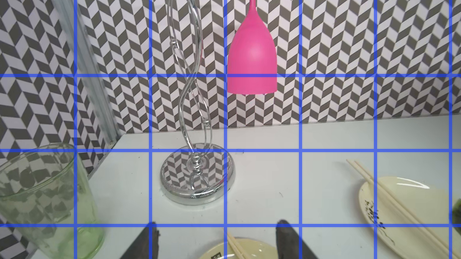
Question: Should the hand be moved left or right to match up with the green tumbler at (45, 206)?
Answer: Left.

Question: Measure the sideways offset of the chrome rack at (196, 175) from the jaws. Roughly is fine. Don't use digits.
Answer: Left two centimetres.

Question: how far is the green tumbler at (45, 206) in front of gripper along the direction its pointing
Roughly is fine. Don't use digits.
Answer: Eight centimetres.

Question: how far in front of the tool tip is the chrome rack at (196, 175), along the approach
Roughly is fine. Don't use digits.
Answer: Twenty-two centimetres.

